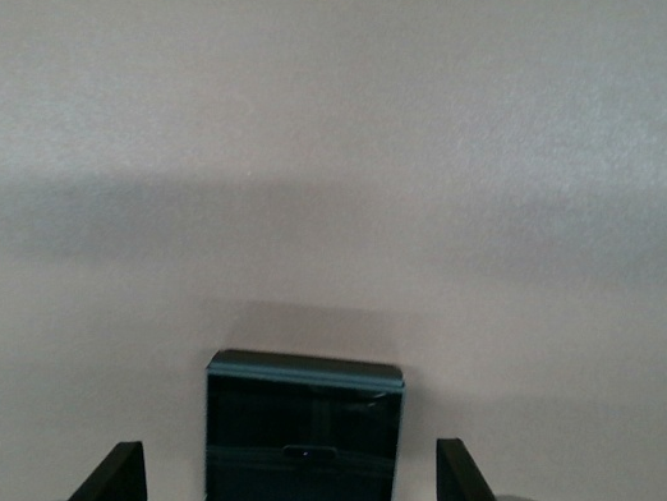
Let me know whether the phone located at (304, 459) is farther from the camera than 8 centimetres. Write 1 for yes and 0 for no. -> 1
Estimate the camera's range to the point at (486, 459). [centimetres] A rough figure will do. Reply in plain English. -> About 19 centimetres.
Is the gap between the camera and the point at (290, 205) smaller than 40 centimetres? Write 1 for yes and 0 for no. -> 1
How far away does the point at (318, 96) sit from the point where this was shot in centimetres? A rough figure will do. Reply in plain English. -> I'd estimate 17 centimetres.
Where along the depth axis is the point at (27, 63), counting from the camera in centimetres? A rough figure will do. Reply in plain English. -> About 18 centimetres.
